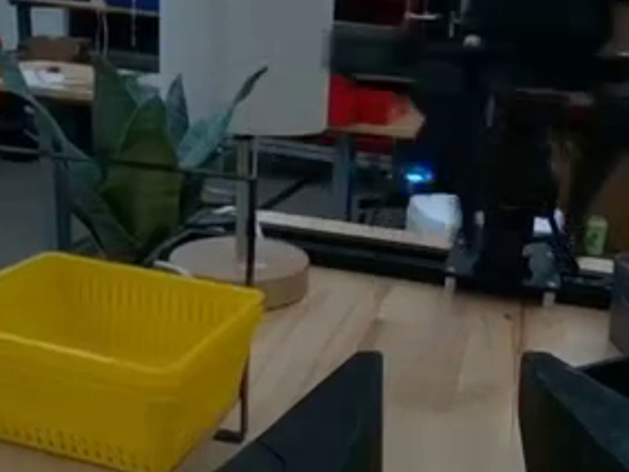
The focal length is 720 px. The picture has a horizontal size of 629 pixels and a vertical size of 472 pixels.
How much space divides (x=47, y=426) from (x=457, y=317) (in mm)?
439

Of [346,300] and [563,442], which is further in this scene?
[346,300]

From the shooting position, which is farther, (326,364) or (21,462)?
(326,364)

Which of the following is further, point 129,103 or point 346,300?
point 346,300

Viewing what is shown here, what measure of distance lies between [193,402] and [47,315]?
0.154m

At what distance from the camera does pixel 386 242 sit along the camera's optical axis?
0.924m

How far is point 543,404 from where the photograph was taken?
0.089 metres

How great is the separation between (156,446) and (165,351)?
10.1 cm

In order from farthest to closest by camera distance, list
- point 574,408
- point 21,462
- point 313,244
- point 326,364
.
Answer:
point 313,244 > point 326,364 > point 21,462 > point 574,408

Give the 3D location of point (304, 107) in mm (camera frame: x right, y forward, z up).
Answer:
(-7, 685, 120)

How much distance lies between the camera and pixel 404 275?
0.860 metres

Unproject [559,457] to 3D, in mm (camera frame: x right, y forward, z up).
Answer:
(30, 84, -27)

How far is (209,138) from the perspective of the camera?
524mm

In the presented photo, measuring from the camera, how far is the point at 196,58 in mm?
617

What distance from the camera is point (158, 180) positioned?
521 mm

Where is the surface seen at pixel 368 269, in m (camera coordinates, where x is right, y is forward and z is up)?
(0.068, 0.873, -0.041)

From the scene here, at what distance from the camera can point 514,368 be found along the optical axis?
632 mm

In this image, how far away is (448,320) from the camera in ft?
2.420

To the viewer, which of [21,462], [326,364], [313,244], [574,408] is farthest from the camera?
[313,244]

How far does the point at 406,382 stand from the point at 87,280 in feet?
0.864

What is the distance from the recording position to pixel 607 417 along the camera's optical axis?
0.078 meters

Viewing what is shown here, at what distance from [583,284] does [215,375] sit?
1.691ft

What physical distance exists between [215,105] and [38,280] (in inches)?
7.99
